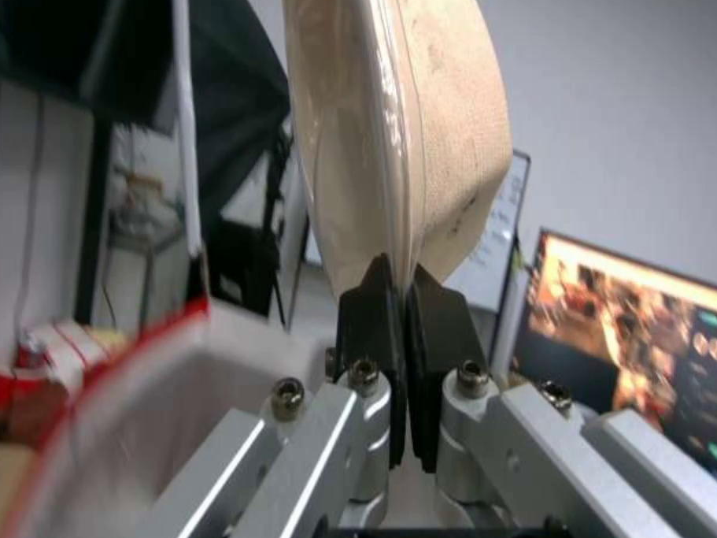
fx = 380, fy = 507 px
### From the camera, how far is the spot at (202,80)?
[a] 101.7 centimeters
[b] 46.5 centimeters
[a]

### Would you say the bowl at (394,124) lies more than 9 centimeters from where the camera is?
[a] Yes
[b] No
[a]

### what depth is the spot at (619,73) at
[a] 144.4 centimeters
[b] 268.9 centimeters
[b]

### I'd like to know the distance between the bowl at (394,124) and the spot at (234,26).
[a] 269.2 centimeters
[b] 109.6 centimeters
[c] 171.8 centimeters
[b]

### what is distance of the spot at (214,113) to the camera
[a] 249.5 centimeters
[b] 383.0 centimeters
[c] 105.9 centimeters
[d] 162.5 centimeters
[c]

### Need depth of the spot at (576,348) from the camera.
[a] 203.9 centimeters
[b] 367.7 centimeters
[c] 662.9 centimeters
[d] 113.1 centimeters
[d]

